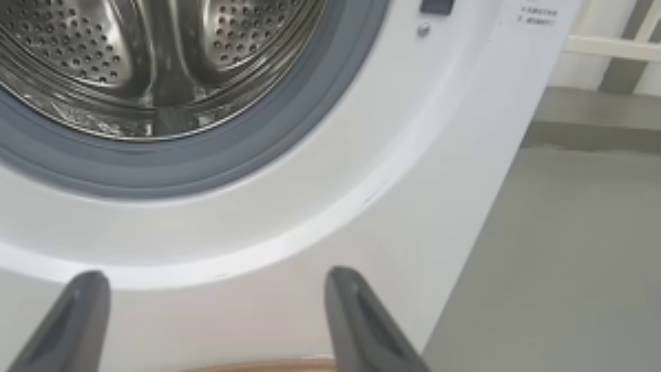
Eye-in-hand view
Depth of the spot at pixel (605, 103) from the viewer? 1.589 m.
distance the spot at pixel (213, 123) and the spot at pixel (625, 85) 1.539 m.
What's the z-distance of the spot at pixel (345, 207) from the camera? 0.454 m.
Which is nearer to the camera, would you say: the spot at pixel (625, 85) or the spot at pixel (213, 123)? The spot at pixel (213, 123).
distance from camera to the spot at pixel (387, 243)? 0.477 m.
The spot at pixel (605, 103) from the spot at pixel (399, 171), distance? 1.335 m.
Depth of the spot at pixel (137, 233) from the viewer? 0.429 m.
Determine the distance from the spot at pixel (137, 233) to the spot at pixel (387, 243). 0.208 m.
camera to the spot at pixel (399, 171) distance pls 0.442 m.
